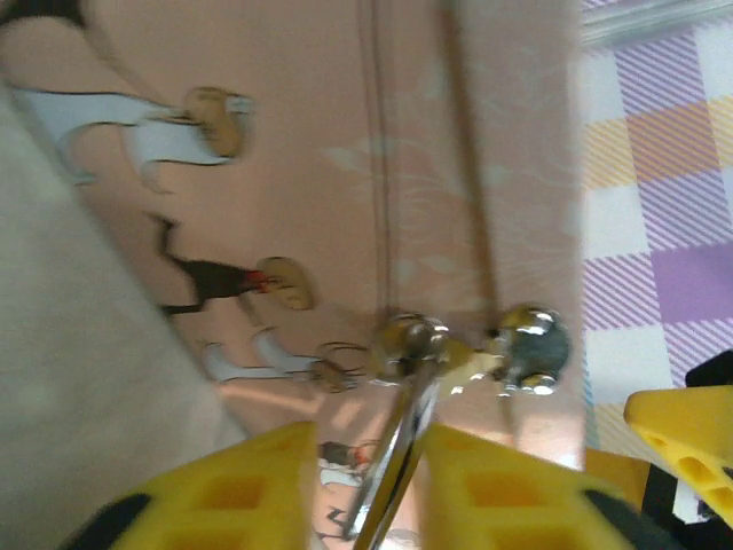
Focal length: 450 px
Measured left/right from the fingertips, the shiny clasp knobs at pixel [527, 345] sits 29mm right.
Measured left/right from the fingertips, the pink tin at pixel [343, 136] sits 3mm left.
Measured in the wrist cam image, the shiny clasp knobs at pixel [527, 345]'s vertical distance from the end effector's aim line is 26mm up.
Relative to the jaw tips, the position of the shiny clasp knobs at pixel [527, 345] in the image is higher.
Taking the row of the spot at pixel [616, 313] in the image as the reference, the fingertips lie below it.
